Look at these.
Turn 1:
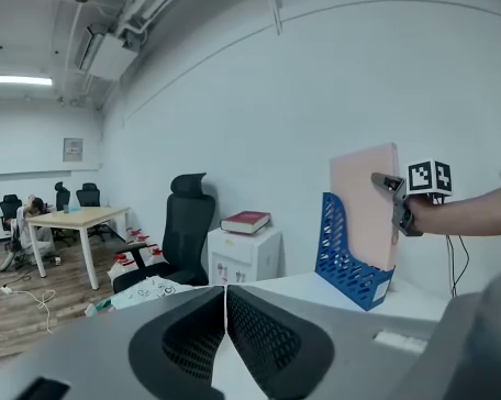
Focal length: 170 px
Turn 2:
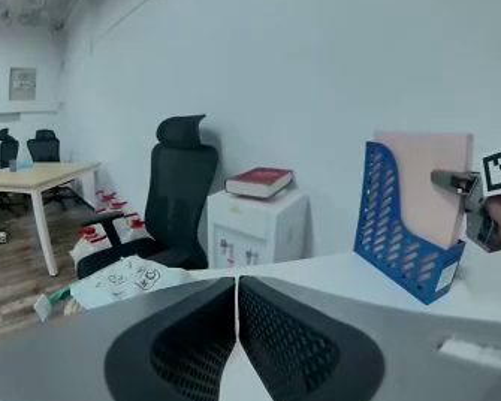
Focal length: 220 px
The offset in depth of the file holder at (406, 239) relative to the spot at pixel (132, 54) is -3 feet.
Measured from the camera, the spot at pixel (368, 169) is 2 feet away.
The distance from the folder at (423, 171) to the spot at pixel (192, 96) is 4 feet.
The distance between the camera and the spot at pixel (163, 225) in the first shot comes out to 5 feet.
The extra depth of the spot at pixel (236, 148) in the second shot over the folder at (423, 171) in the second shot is 2 feet.
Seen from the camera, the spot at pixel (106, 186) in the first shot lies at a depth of 10 feet.
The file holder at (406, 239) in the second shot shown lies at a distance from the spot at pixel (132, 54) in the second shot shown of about 7 feet.
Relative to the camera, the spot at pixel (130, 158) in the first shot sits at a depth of 7 feet.
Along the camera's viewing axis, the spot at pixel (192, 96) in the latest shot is 4 feet out.
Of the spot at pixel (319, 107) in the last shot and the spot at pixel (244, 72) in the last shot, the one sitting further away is the spot at pixel (244, 72) in the last shot.
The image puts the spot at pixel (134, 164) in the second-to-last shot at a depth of 6 feet.
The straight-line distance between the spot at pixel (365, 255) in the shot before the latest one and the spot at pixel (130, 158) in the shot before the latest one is 9 feet.
